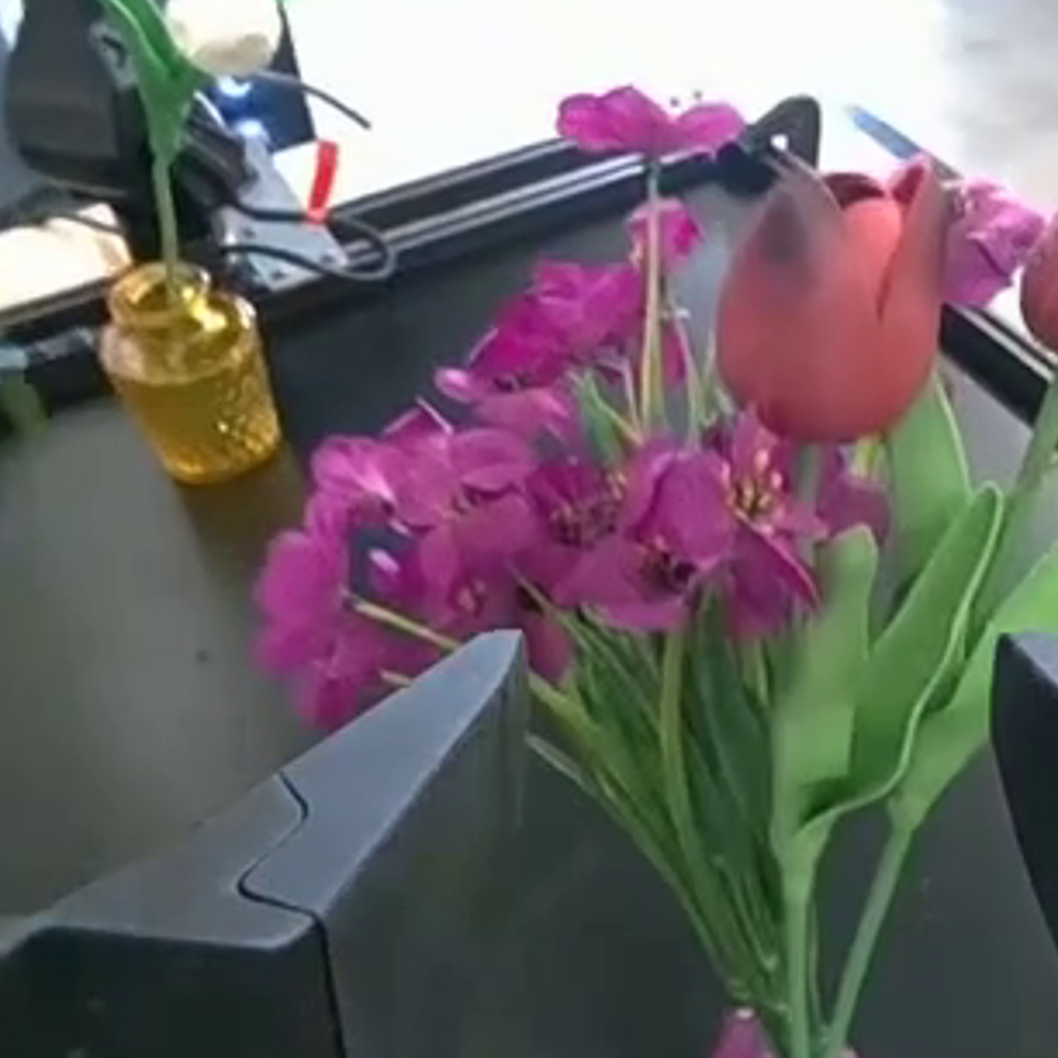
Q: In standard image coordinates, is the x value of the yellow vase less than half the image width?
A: Yes
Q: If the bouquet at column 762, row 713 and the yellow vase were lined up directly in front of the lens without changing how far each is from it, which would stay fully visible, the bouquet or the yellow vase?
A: The bouquet
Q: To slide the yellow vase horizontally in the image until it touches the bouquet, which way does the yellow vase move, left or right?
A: Right
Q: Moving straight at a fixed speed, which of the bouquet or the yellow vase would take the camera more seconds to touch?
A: The yellow vase
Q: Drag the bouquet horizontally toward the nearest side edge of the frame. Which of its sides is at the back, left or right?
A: Left
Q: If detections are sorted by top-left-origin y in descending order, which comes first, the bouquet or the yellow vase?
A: The bouquet
